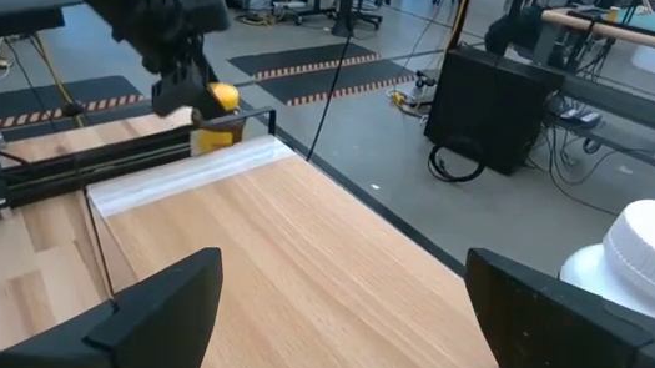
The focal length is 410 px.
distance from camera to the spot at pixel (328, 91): 327.3 centimetres
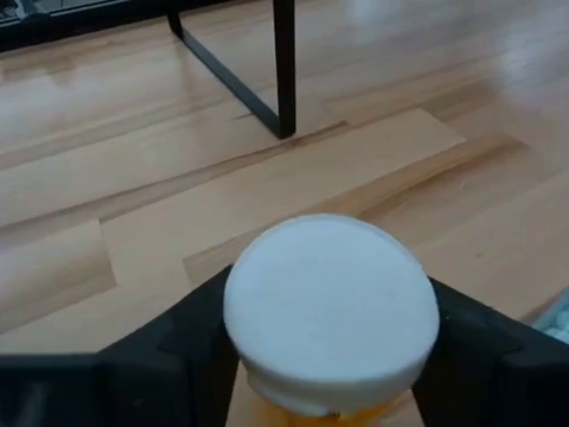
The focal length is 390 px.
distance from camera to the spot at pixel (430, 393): 7.9 centimetres
